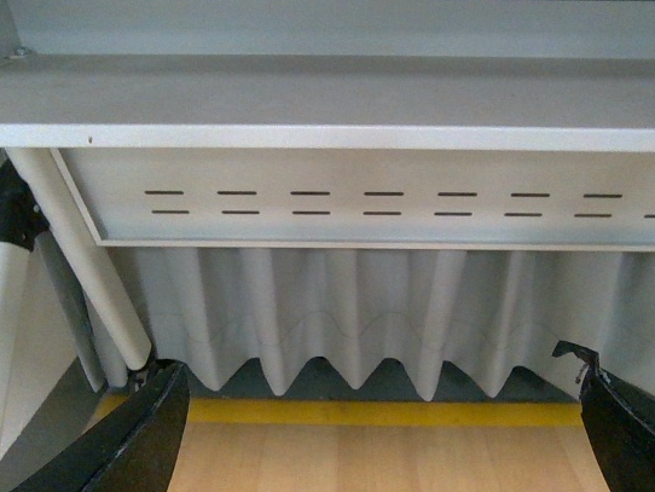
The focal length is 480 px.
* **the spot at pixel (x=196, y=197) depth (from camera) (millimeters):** 599
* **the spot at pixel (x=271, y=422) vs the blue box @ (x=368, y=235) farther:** can't see any blue box
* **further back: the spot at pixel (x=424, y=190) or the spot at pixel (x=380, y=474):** spot at pixel (x=380, y=474)
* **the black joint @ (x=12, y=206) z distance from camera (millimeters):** 546
